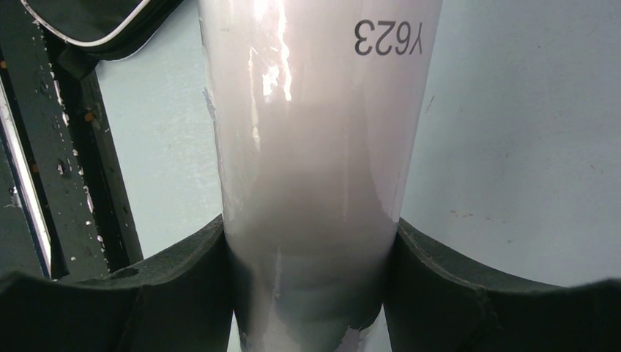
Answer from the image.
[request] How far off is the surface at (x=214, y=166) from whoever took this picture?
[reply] 278 millimetres
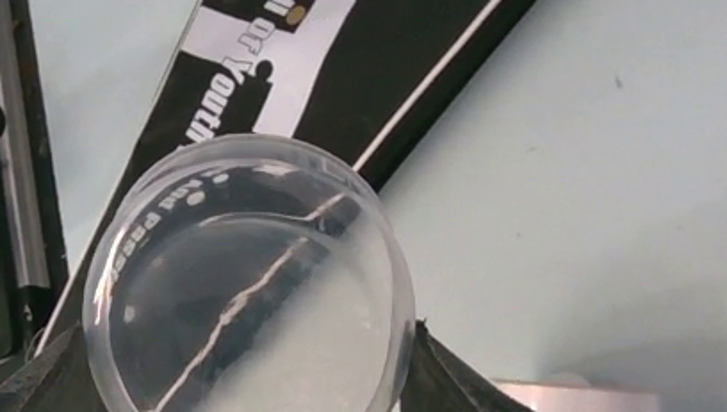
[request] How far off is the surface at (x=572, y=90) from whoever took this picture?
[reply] 375 millimetres
